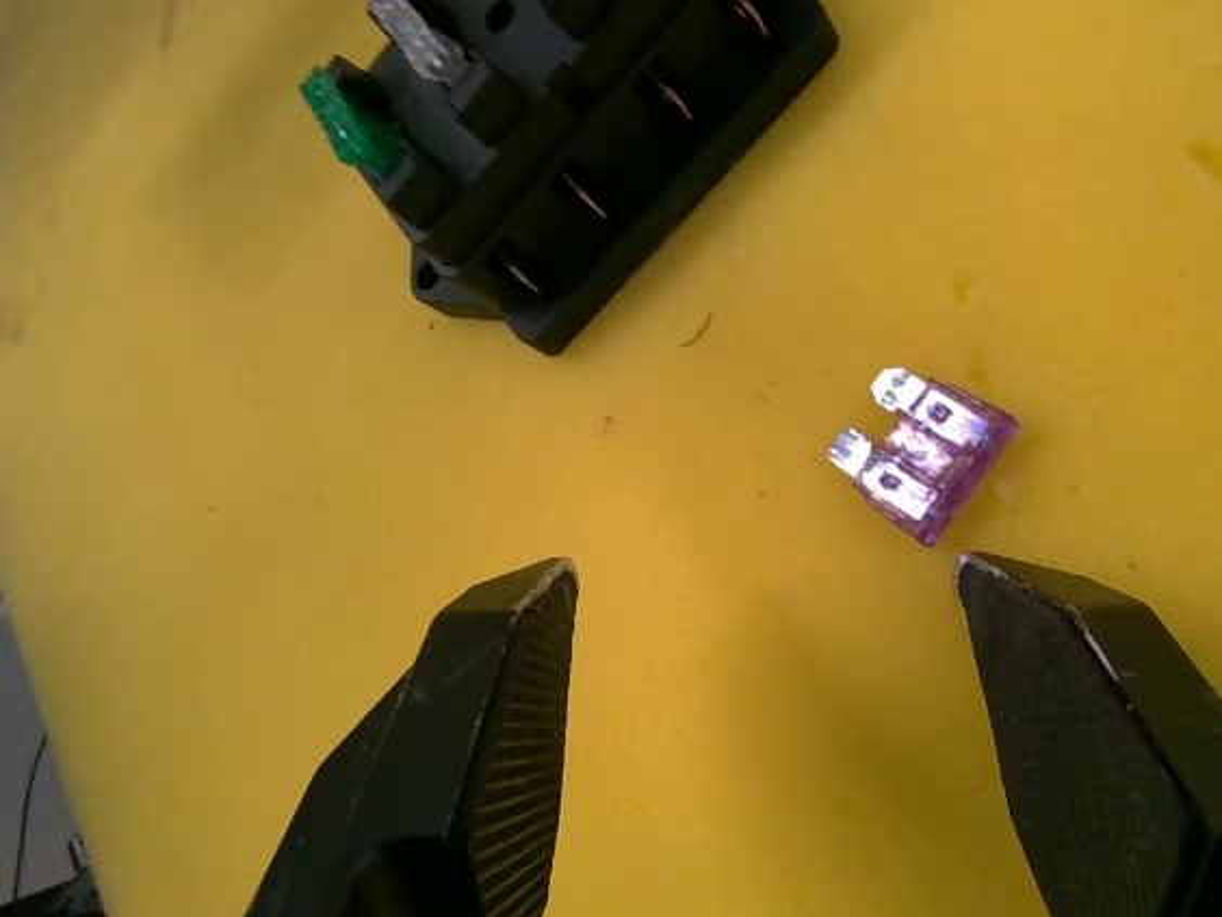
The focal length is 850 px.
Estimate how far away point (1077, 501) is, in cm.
9.5
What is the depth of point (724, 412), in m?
0.119
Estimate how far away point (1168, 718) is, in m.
0.066
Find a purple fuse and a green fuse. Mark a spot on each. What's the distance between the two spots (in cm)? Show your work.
Purple fuse: at (950, 434), depth ≈ 10.1 cm
Green fuse: at (362, 139), depth ≈ 11.1 cm
Gap in the image plane ≈ 8.5 cm
Depth gap = 11.1 - 10.1 = 1.0 cm
Distance = √(gap in the image plane² + depth gap²) = √(8.5² + 1.0²) = 8.6 cm
